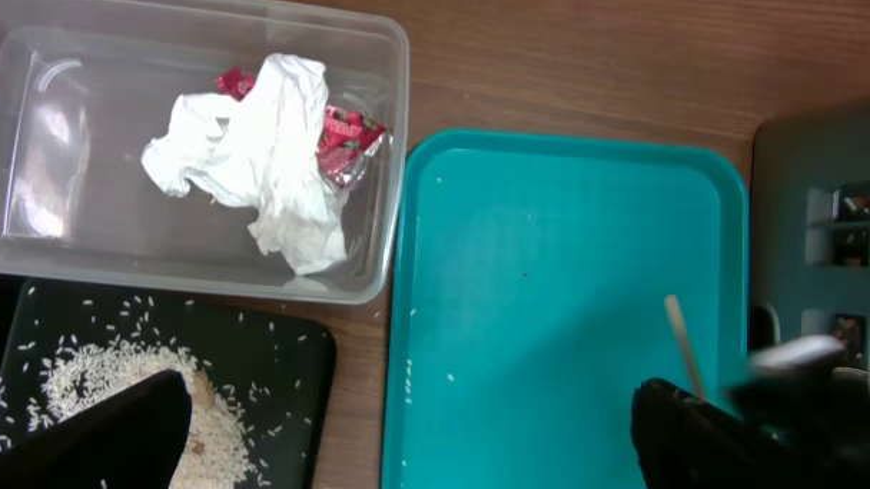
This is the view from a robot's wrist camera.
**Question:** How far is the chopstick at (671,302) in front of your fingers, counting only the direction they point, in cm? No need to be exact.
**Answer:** 27 centimeters.

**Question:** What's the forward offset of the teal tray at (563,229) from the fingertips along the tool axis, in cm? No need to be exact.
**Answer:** 29 centimeters.

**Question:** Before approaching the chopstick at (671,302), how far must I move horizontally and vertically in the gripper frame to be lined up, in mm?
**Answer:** Right 227 millimeters; down 161 millimeters.

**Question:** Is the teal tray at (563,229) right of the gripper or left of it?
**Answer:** Right.

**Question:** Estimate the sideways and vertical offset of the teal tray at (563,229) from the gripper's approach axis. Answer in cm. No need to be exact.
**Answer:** Right 13 centimeters; down 10 centimeters.

